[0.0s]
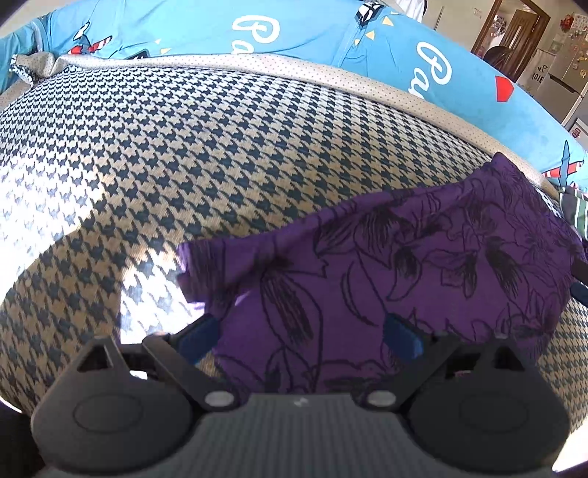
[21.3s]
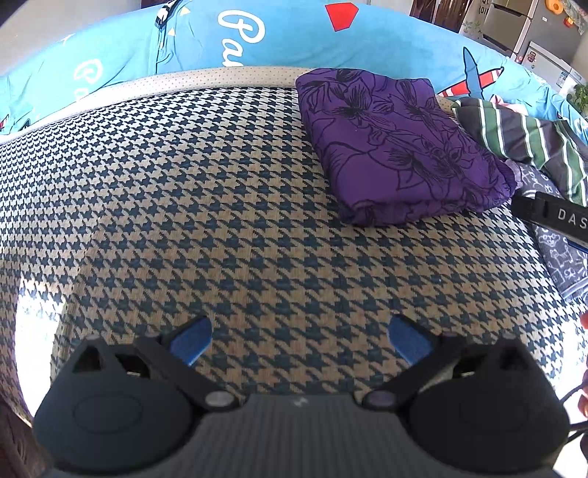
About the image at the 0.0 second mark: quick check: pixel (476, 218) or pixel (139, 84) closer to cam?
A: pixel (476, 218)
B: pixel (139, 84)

A

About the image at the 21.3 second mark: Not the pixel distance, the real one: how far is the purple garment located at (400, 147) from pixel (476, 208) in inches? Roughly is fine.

5 inches

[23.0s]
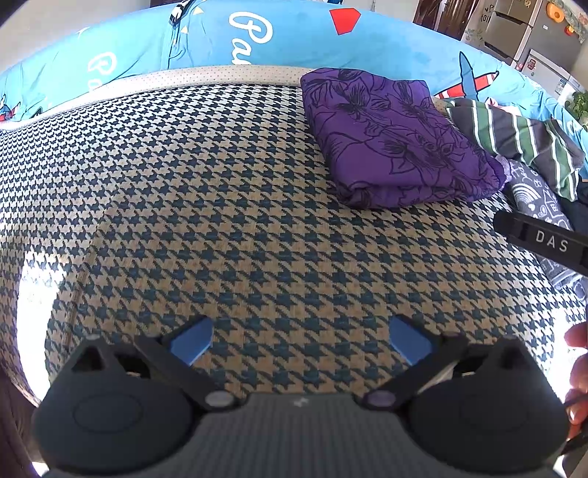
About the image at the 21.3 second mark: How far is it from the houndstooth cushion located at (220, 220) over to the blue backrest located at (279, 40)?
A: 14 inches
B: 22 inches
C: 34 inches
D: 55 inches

A

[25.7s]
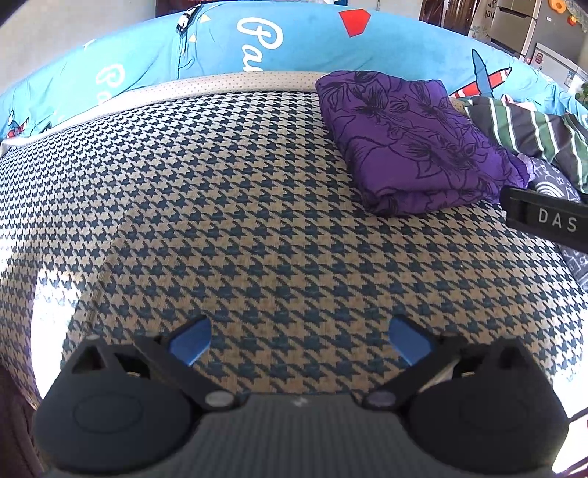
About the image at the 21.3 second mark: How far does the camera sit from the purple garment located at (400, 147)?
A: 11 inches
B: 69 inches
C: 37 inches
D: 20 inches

A

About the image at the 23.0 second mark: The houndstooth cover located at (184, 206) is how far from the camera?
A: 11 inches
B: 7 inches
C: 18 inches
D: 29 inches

A

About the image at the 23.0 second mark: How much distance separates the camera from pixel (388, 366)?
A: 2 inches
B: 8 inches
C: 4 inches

B

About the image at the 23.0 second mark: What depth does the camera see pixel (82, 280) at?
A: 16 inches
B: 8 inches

B

